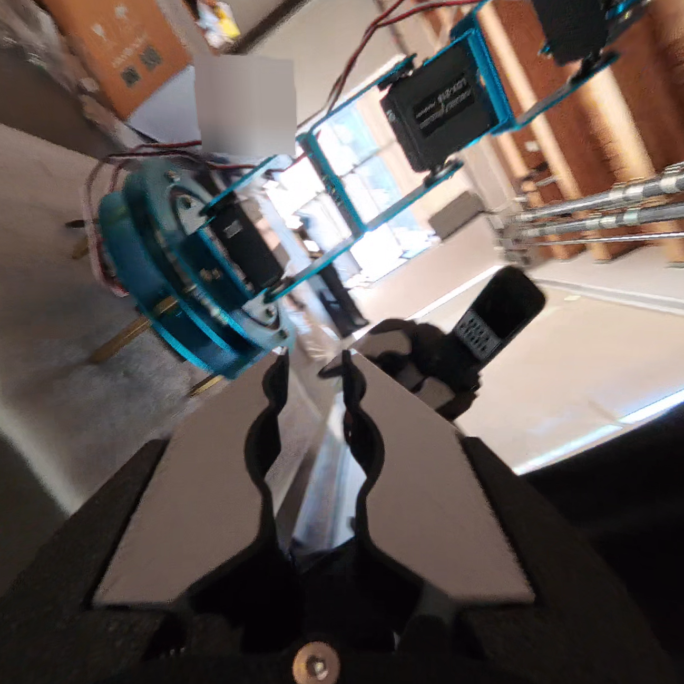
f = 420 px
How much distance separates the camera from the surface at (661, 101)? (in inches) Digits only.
129
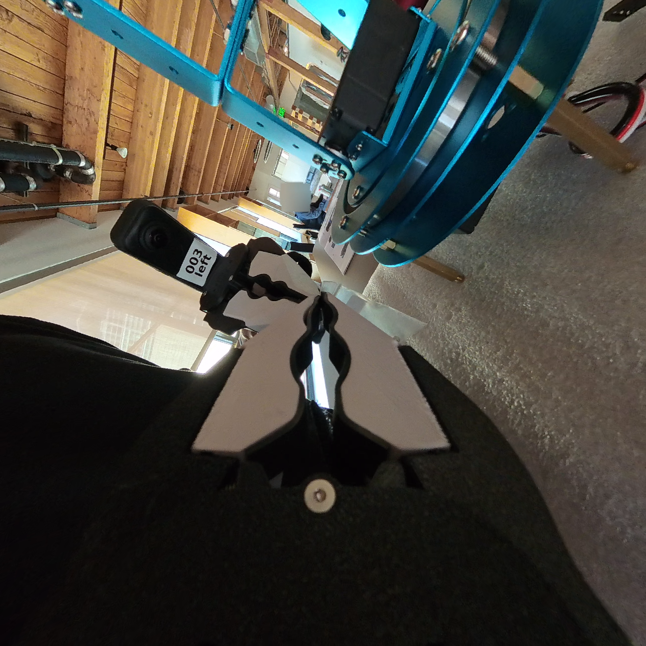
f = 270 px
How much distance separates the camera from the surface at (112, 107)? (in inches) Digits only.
127
